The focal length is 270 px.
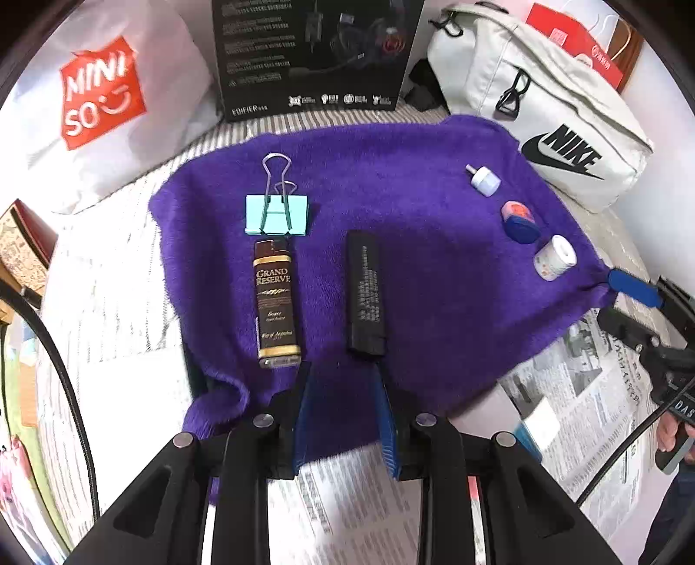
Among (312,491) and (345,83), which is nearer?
(312,491)

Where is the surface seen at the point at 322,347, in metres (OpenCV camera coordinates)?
(-0.011, 0.026, 0.147)

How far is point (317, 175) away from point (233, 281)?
10.9 cm

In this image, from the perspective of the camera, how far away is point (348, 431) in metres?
0.131

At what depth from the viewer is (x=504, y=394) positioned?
11.7 centimetres

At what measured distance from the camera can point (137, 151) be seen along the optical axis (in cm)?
16.2

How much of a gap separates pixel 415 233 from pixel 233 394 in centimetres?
15.8

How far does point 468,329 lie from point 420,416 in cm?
10.2

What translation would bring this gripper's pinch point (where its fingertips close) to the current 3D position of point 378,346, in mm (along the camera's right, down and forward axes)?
(19, -11, 9)

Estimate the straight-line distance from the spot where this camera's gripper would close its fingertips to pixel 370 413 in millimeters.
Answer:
30

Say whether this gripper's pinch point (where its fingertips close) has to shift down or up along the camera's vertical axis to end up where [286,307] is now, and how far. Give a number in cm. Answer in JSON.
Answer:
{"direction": "up", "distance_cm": 3.2}

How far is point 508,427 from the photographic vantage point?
0.108 metres

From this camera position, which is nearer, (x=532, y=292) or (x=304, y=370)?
(x=304, y=370)

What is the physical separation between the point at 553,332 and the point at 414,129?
20.8 cm

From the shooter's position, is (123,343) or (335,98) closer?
(123,343)

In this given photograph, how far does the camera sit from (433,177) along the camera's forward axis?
21.4 centimetres

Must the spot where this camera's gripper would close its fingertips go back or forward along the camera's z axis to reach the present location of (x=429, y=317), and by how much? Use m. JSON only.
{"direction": "forward", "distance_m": 0.030}

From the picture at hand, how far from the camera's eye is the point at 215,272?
0.498 ft

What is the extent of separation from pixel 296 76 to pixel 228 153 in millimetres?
141

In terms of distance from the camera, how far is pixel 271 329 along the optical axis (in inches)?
5.45

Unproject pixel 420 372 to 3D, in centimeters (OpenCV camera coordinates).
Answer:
(4.4, 4.1, 14.6)

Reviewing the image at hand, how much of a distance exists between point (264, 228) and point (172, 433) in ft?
0.470

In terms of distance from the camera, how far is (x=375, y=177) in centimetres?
20.5

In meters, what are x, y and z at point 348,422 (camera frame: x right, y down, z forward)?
(0.003, 0.064, 0.132)

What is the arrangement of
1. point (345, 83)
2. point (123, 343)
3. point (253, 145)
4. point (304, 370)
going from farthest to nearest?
point (345, 83) → point (253, 145) → point (123, 343) → point (304, 370)

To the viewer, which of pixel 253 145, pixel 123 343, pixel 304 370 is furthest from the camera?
pixel 253 145

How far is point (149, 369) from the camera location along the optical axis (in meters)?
0.132
